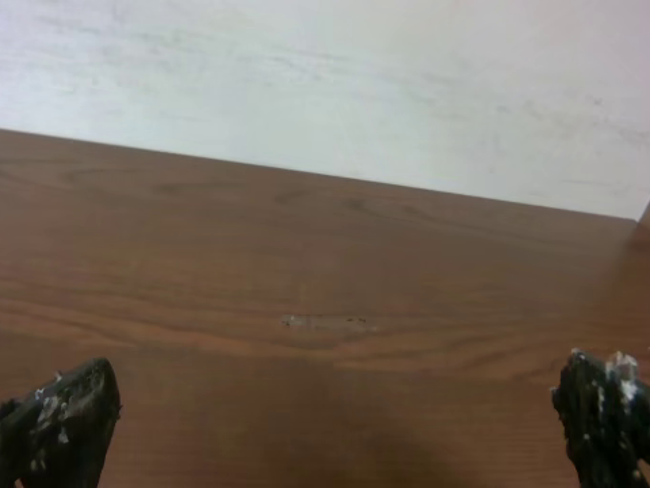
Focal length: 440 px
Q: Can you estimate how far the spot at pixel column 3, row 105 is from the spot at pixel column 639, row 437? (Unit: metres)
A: About 0.688 m.
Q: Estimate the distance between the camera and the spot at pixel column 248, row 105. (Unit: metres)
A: Close to 0.557 m.
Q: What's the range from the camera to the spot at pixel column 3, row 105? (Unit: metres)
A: Maybe 0.546 m.
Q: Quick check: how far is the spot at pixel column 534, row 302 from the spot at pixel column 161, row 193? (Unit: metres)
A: Straight line: 0.413 m.
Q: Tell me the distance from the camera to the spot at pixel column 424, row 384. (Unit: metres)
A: 0.321 m from the camera.
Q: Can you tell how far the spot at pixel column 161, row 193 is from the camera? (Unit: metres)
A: The camera is 0.497 m from the spot at pixel column 161, row 193.
